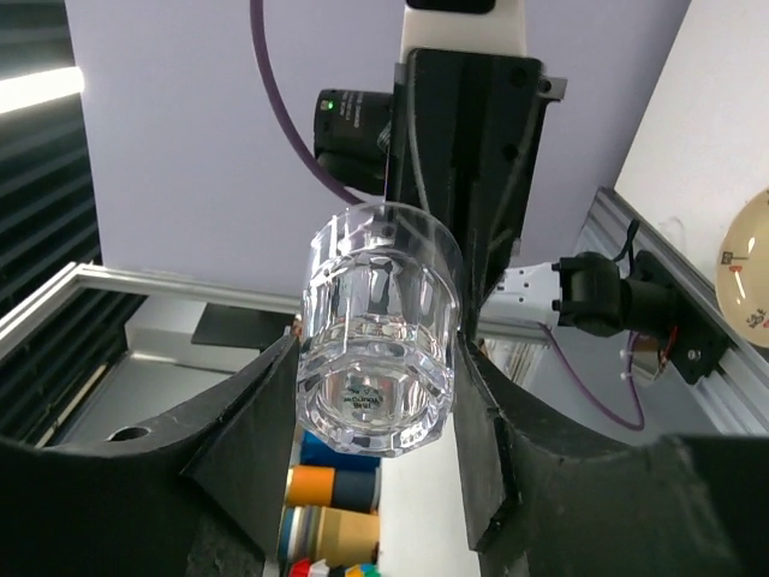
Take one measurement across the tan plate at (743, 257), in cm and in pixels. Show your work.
Real size: about 12.3 cm
Edge pixels: (741, 210), (741, 335)
Size in the image = 335 - 210 = 125 px
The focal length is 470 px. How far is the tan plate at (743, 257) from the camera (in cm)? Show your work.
Distance from the camera = focal length * real size / size in the image = 470 * 12.3 / 125 = 46.2 cm
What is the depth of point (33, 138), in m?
2.556
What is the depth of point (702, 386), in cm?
50.3
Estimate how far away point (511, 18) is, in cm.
20.4
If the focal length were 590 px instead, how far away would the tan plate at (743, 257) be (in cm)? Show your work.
Distance from the camera = focal length * real size / size in the image = 590 * 12.3 / 125 = 58.1 cm
